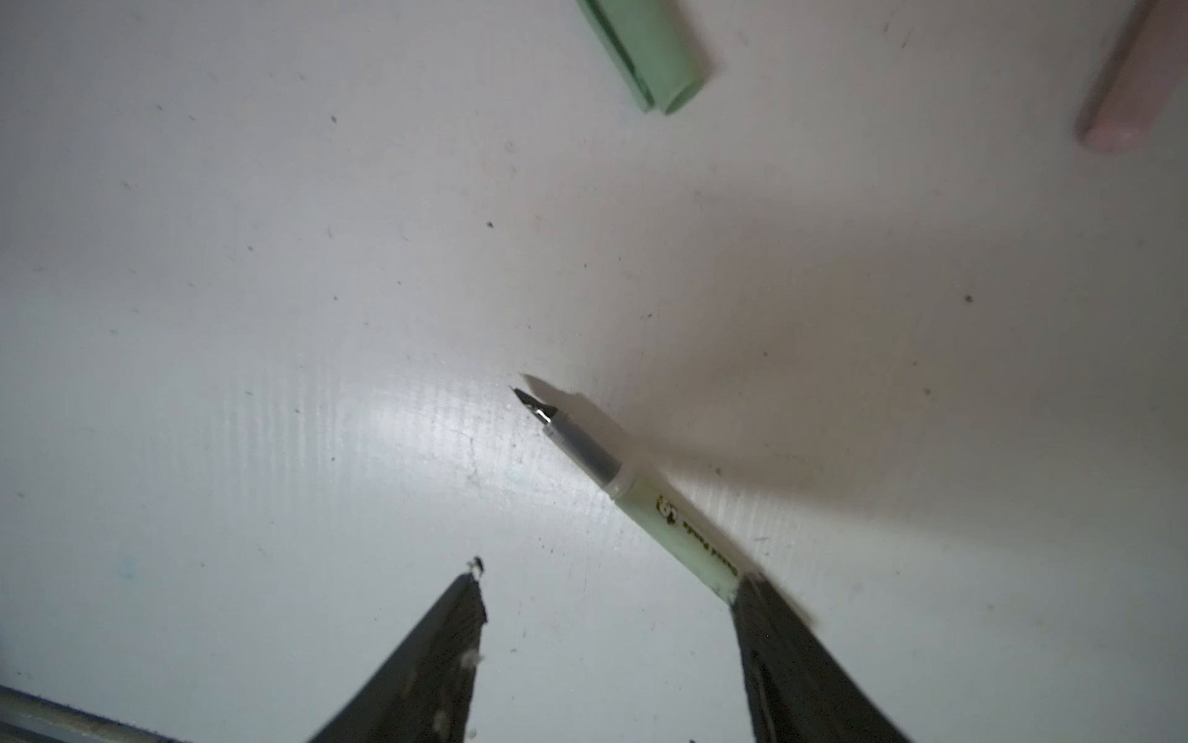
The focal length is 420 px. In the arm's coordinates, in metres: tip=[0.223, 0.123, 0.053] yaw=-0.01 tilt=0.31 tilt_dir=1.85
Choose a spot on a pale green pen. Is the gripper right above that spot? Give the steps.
Pale green pen: at (649, 508)
Where the gripper would land: (614, 510)
Offset right in the picture: about 0.011 m
Offset up in the picture: about 0.002 m
Picture right, in the arm's axes = (cos(yaw), sin(yaw)) = (cos(-0.01), sin(-0.01)) = (1.000, -0.010)
Picture up, in the arm's axes = (-sin(yaw), cos(yaw)) = (0.010, 1.000)
Move = offset right * picture right + offset up * picture up = 0.011 * (1.000, -0.010) + 0.002 * (0.010, 1.000) = (0.011, 0.002) m
Goal = tip + move = (0.223, 0.123) + (0.011, 0.002) = (0.234, 0.125) m
Distance to move = sqrt(0.011^2 + 0.002^2) = 0.011 m
Lined up (within 0.02 m)? 0.011 < 0.02, so yes
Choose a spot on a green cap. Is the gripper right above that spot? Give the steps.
Green cap: at (649, 51)
Where the gripper would land: (614, 510)
Offset right in the picture: about 0.009 m
Offset up in the picture: about 0.120 m
Picture right, in the arm's axes = (cos(yaw), sin(yaw)) = (cos(-0.01), sin(-0.01)) = (1.000, -0.010)
Picture up, in the arm's axes = (-sin(yaw), cos(yaw)) = (0.010, 1.000)
Move = offset right * picture right + offset up * picture up = 0.009 * (1.000, -0.010) + 0.120 * (0.010, 1.000) = (0.010, 0.120) m
Goal = tip + move = (0.223, 0.123) + (0.010, 0.120) = (0.233, 0.243) m
Distance to move = sqrt(0.010^2 + 0.120^2) = 0.120 m
Lined up (within 0.02 m)? 0.120 >= 0.02, so no
